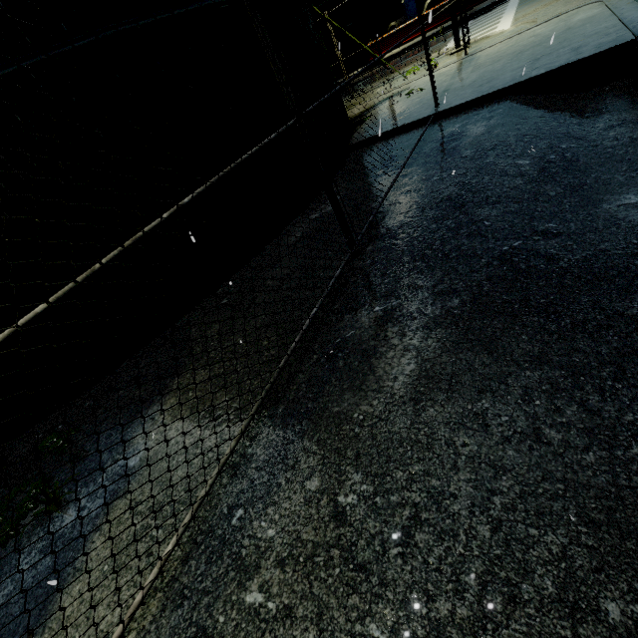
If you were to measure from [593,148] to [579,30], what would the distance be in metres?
4.61

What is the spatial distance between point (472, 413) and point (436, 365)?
39 cm

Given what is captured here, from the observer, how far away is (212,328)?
3.88 metres

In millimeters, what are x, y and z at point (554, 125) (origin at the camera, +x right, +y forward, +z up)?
(3300, 4465, 2714)

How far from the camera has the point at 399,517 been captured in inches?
61.9

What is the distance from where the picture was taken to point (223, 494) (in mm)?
2092

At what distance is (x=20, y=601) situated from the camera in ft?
7.07

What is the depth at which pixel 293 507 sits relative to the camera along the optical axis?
6.01 feet

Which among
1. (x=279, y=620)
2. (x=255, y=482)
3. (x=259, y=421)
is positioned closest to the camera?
(x=279, y=620)

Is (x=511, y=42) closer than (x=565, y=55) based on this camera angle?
No

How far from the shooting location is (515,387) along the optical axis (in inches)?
74.1

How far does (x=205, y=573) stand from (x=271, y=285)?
2936mm

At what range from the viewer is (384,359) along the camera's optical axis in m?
2.36

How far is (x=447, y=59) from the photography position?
37.6 ft

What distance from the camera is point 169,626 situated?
1650 millimetres

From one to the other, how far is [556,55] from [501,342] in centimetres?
666

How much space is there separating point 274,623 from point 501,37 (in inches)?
576

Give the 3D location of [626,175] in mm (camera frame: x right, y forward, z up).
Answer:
(3099, 3215, 1442)

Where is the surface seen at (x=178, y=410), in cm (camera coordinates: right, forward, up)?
(-130, 297, -85)

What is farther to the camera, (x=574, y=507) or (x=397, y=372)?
(x=397, y=372)

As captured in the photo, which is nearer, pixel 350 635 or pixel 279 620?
pixel 350 635

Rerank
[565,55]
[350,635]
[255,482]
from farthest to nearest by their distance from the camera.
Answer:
[565,55], [255,482], [350,635]

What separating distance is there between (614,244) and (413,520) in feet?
8.60
